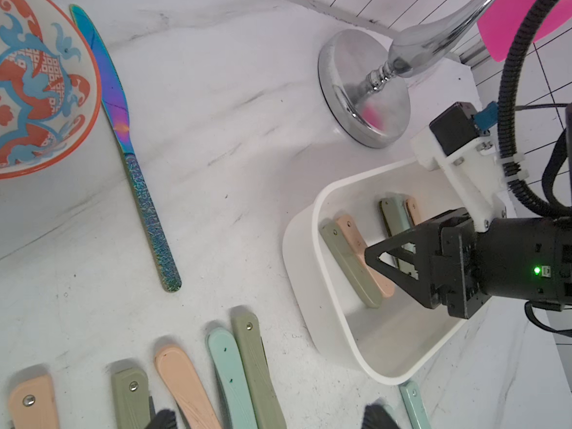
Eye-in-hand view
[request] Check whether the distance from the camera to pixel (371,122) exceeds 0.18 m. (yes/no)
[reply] Yes
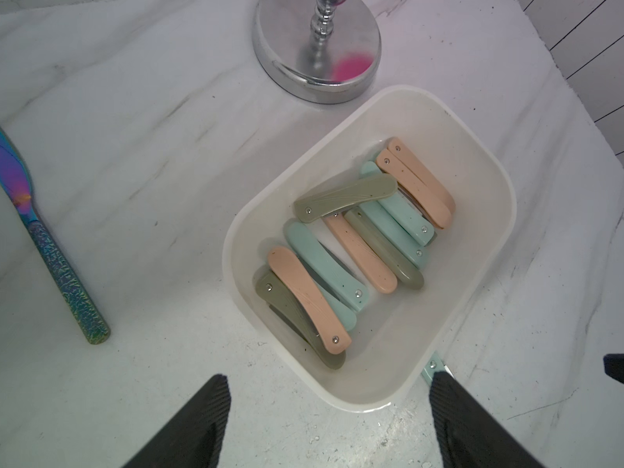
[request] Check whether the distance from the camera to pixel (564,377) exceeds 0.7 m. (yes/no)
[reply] No
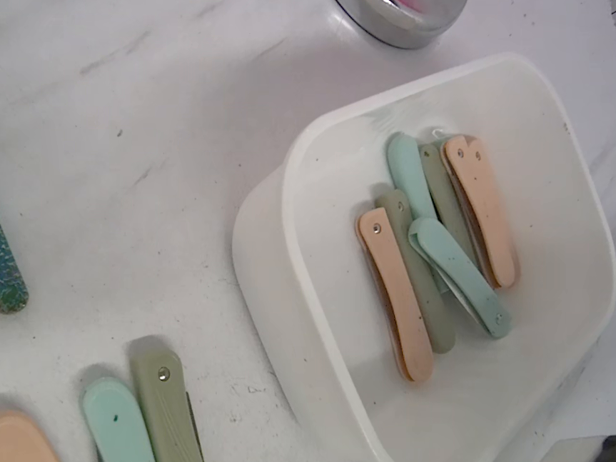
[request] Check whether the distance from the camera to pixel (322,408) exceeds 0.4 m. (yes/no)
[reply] No
